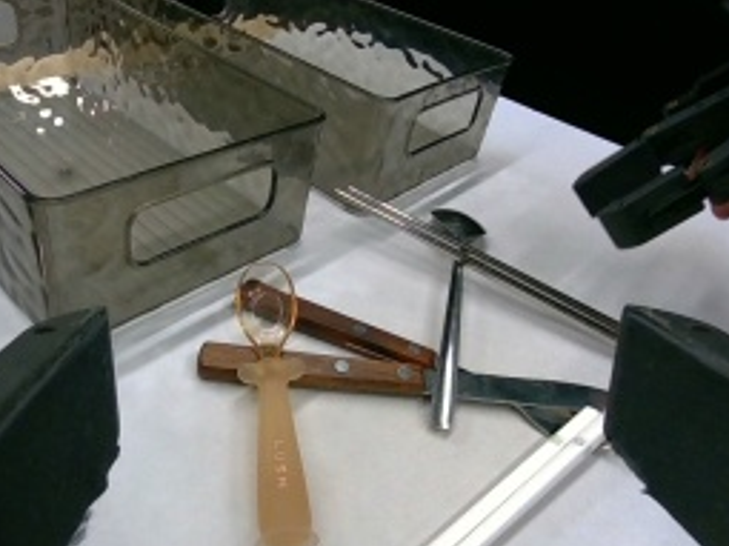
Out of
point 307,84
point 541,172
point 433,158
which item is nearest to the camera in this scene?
point 307,84

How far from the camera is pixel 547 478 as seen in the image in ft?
0.807

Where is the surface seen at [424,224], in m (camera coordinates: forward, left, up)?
(0.368, -0.034, 0.028)

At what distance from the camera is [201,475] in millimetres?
224

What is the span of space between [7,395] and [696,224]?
49.3 centimetres

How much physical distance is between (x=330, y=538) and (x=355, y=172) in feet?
0.726

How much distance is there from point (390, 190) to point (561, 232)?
119 mm

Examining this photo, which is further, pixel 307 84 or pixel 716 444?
pixel 307 84

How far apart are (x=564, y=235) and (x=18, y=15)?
15.74 inches

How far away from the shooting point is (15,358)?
74 millimetres

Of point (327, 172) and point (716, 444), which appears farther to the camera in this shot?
point (327, 172)

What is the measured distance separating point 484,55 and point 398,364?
0.912ft

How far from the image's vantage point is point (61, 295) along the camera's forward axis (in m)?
0.240

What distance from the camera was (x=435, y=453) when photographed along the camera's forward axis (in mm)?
256

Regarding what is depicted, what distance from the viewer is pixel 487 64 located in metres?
0.460

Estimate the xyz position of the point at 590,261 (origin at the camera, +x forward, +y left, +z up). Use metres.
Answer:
(0.400, -0.140, 0.007)

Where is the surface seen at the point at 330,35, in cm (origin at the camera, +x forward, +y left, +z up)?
(53.3, 3.0, 20.1)

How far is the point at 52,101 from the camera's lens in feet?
1.401

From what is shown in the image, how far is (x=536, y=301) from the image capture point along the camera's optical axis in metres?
0.356

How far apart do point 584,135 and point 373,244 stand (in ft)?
0.957

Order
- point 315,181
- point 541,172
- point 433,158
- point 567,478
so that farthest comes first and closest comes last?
point 541,172, point 433,158, point 315,181, point 567,478

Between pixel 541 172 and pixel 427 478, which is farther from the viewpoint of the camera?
pixel 541 172

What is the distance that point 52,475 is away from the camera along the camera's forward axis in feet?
0.235
